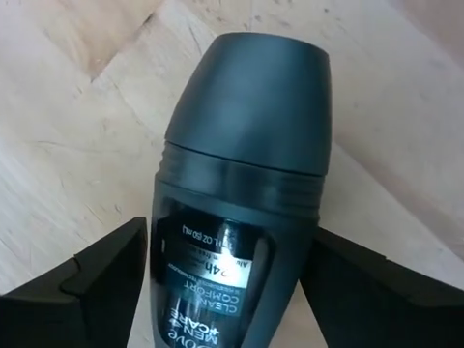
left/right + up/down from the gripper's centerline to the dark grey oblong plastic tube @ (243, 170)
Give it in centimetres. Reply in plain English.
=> Move the gripper 0.2 cm right and 3.2 cm up.
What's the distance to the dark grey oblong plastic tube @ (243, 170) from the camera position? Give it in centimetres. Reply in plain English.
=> 7.3 cm from the camera.
